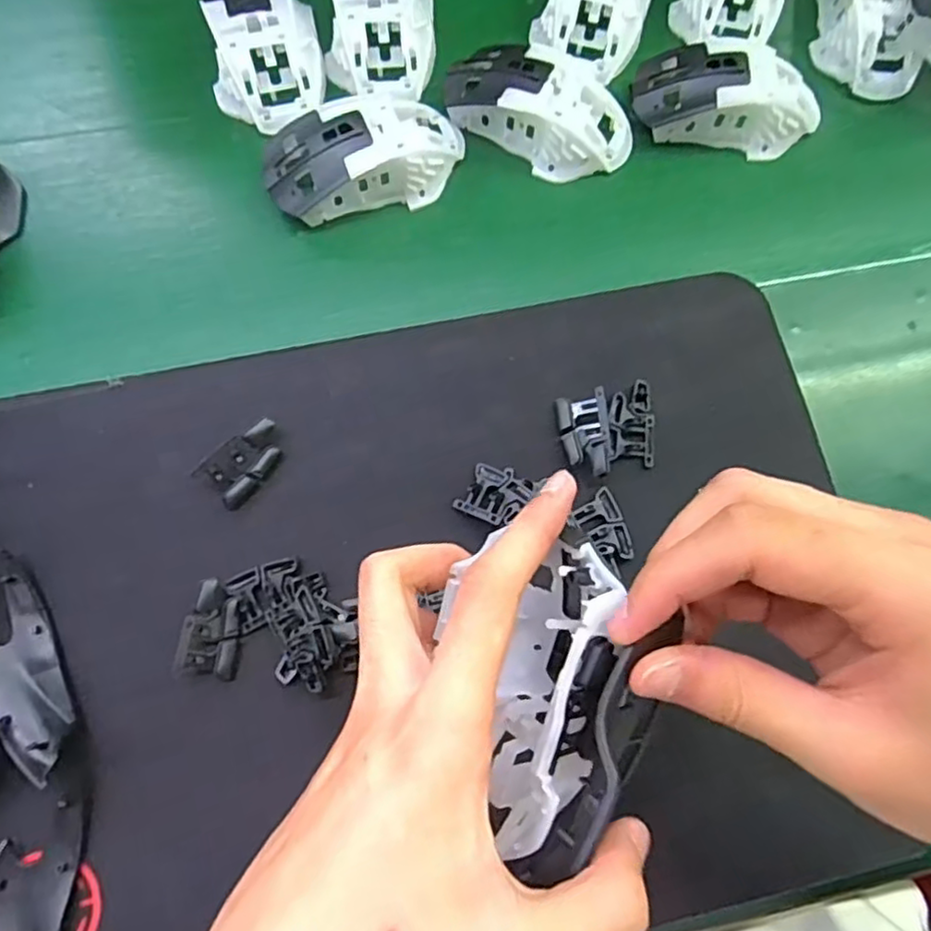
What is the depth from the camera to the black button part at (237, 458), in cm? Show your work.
Opposite edges: (274, 421), (211, 485)
Actual size across the line of sight ≈ 4.4 cm
Size in pixels = √((274 − 211)² + (485 − 421)²) = 90 px
Focal length ≈ 660 px
Distance = focal length × actual size ÷ size in pixels = 660 × 4.4 ÷ 90 = 32.3 cm
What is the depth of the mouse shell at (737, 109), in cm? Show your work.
Opposite edges: (633, 81), (821, 117)
Actual size across the line of sight ≈ 11.4 cm
Size in pixels = √((821 − 633)² + (117 − 81)²) = 191 px
Distance = focal length × actual size ÷ size in pixels = 660 × 11.4 ÷ 191 = 39.4 cm
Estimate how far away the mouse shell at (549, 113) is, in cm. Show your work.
Opposite edges: (457, 61), (623, 164)
Actual size across the line of sight ≈ 11.5 cm
Size in pixels = √((623 − 457)² + (164 − 61)²) = 195 px
Distance = focal length × actual size ÷ size in pixels = 660 × 11.5 ÷ 195 = 38.9 cm
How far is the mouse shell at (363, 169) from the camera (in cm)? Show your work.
Opposite edges: (263, 173), (464, 140)
Actual size across the line of sight ≈ 11.5 cm
Size in pixels = √((464 − 263)² + (173 − 140)²) = 204 px
Distance = focal length × actual size ÷ size in pixels = 660 × 11.5 ÷ 204 = 37.2 cm
